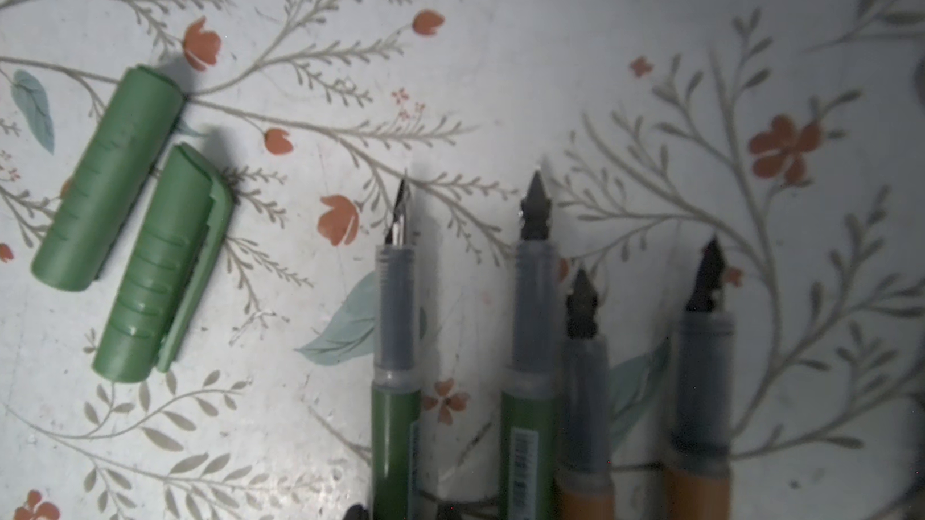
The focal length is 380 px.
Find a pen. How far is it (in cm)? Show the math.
Pixel: (395, 390)
Opposite edges: (371, 419), (418, 419)
Apparent size = 418 - 371 = 47 px
Actual size ≈ 1.1 cm
Depth = focal length * actual size / apparent size = 380 * 1.1 / 47 = 8.9 cm
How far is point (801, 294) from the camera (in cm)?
8.0
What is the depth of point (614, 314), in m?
0.09
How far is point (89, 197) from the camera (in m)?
0.10
